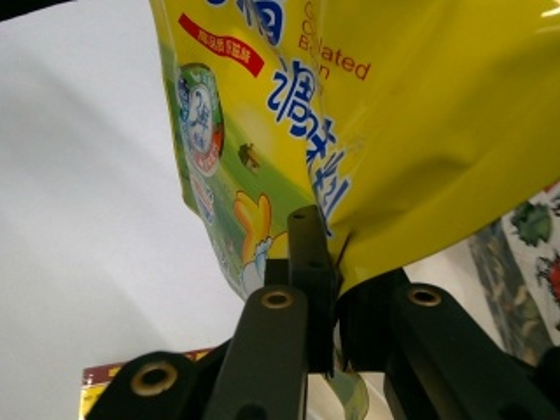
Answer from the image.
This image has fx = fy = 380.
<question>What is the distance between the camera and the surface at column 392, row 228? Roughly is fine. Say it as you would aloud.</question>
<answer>three inches</answer>
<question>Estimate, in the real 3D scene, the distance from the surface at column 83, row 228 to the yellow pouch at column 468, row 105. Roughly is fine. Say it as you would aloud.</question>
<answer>thirteen inches</answer>
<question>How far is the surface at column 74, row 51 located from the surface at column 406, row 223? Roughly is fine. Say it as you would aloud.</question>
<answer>twenty inches</answer>
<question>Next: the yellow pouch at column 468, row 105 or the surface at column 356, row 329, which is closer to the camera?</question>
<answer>the yellow pouch at column 468, row 105</answer>
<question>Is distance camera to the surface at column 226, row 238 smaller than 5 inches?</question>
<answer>no</answer>
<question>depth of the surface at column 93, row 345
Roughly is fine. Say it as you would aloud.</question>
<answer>eleven inches</answer>
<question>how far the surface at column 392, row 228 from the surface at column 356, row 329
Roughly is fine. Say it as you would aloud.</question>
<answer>one inch</answer>
